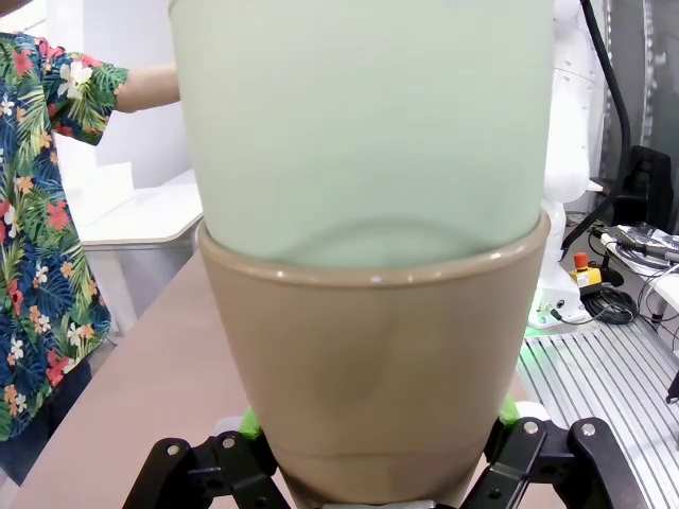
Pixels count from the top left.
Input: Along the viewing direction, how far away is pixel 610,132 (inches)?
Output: The distance from the camera to pixel 610,132 is 118 in.
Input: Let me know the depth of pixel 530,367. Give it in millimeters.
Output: Relative to the camera, pixel 530,367 sits at a depth of 667 mm.
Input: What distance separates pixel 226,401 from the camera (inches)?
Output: Pixel 226,401 appears at a camera distance of 17 in.
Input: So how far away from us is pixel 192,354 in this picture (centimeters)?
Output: Pixel 192,354 is at a depth of 52 cm.
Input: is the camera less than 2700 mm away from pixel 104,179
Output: Yes.
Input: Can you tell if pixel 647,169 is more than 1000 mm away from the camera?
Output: Yes.
